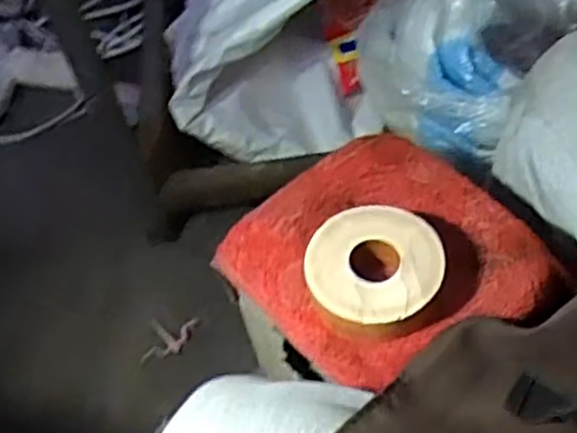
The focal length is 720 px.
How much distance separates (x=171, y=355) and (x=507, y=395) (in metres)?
0.59

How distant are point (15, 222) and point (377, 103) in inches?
25.32

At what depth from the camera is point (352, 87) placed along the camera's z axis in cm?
114.7

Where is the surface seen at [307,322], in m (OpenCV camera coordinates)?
(0.015, 0.078, 0.531)

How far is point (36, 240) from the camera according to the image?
3.514 feet

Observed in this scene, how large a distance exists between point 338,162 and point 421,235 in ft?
0.39

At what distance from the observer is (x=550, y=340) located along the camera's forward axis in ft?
1.54

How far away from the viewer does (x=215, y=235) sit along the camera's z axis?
3.521 feet

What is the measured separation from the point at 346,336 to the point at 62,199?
2.182ft

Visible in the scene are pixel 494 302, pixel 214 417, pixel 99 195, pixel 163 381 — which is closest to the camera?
pixel 214 417

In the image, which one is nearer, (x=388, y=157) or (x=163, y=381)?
(x=388, y=157)

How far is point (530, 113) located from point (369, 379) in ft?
0.85

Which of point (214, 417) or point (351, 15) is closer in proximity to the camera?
point (214, 417)

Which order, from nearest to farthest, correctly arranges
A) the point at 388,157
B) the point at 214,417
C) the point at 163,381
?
1. the point at 214,417
2. the point at 388,157
3. the point at 163,381

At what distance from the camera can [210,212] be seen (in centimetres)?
107.9

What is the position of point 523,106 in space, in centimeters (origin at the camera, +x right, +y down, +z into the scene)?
(19.8, -9.3, 59.9)

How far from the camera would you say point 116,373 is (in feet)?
3.16

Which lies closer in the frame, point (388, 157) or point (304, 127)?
point (388, 157)

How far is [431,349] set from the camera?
482 mm

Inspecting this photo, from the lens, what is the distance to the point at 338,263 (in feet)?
1.72

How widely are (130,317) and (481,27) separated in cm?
60.1

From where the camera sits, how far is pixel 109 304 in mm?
1022

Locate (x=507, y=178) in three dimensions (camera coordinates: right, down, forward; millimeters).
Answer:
(198, -35, 640)
